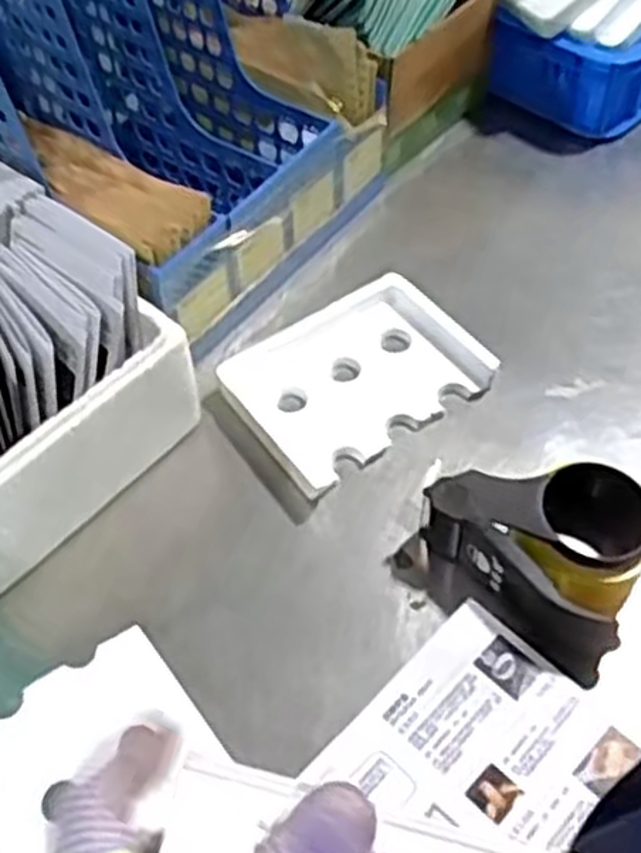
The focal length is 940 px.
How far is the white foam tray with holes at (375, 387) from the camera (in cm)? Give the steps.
Edges: (256, 440), (448, 315)
Actual size ≈ 19.8 cm
Apparent size = √((448 − 256)² + (440 − 315)²) = 229 px
Depth = focal length × actual size ÷ apparent size = 940 × 19.8 ÷ 229 = 81.3 cm
